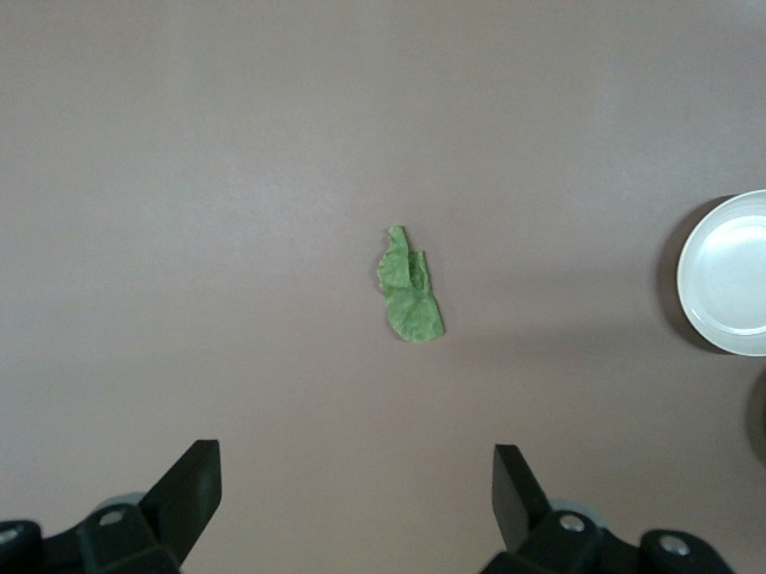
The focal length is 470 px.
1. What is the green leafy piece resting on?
It is resting on a plain greyish-beige surface.
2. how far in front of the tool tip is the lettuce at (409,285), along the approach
41.6cm
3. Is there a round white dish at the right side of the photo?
Yes, a round white dish is partly in view at the right edge.
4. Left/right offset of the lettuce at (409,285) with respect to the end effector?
3.8cm right
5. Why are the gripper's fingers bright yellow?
The gripper's fingers aren't yellow; they are black.
